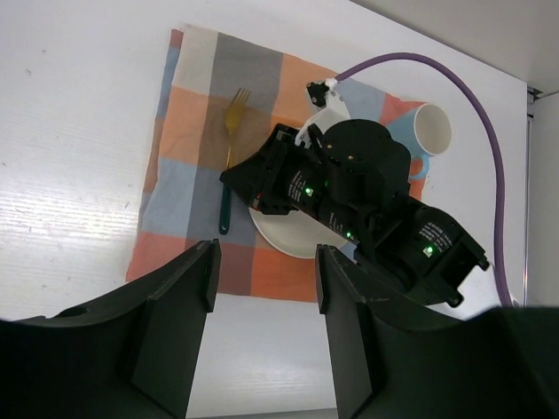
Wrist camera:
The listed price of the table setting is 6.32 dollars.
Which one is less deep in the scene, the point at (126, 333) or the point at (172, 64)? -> the point at (126, 333)
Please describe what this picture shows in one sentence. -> A black robotic arm with a purple cable reaches over a table set with a checkered cloth, a white plate, a fork and a light blue cup, while dark gripper fingers appear at the bottom edge.
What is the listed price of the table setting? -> The listed price is 6.32 dollars.
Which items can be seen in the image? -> A robotic arm, a purple cable, a checkered cloth, a plate, a fork, a cup and gripper fingers are visible.
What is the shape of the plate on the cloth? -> Round
